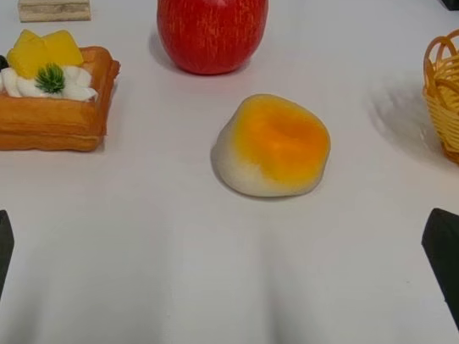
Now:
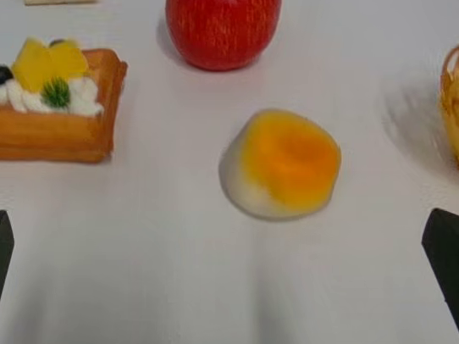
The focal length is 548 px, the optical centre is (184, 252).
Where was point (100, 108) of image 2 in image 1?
[94, 93]
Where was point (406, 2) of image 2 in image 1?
[387, 20]
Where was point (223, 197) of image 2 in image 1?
[216, 181]
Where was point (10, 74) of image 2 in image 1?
[6, 62]
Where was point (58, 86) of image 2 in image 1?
[52, 71]
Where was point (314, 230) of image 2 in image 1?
[307, 209]
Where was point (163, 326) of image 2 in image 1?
[157, 293]
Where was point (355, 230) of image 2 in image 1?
[347, 209]
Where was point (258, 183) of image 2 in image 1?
[250, 160]
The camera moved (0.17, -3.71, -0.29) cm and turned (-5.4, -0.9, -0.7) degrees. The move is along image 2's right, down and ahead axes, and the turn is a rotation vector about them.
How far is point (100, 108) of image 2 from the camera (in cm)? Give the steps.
Match in image 1: (94, 93)
Lens distortion: small
Without the rotation = (94, 93) rotated by (5.4, 0.9, 0.7) degrees = (102, 35)
Shift in y = 35 - 108 = -73 px
Pixels from centre = 35 - 252 = -217 px
Depth = (focal length * move down - pixels from centre * move ahead) / shift = (548 * (-3.71) - (-217) * (-0.29)) / (-73) = (-2033.08 - 62.93) / (-73) = -2096.01 / (-73) = 28.7 cm
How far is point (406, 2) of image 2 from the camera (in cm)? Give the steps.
Match in image 1: (387, 20)
Lens distortion: small
Without the rotation = (387, 20) rotated by (5.4, 0.9, 0.7) degrees = (410, -43)
Shift in y = -43 - 2 = -45 px
Pixels from centre = -43 - 252 = -295 px
Depth = (focal length * move down - pixels from centre * move ahead) / shift = (548 * (-3.71) - (-295) * (-0.29)) / (-45) = (-2033.08 - 85.55) / (-45) = -2118.63 / (-45) = 47.1 cm
